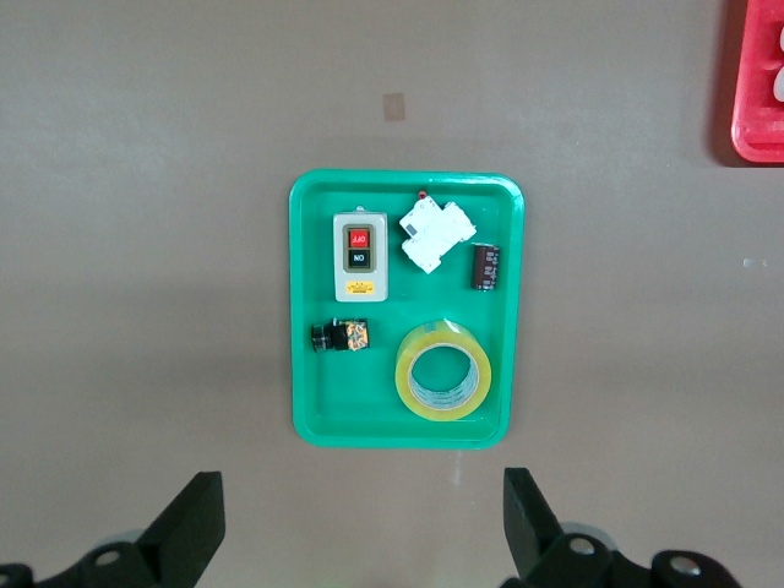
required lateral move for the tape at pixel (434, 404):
right
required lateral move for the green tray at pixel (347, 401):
left
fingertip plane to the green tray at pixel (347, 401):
432 millimeters
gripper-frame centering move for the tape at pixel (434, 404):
55 millimeters to the right; 98 millimeters down
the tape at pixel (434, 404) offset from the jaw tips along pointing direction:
392 millimeters
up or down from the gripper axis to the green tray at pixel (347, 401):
down
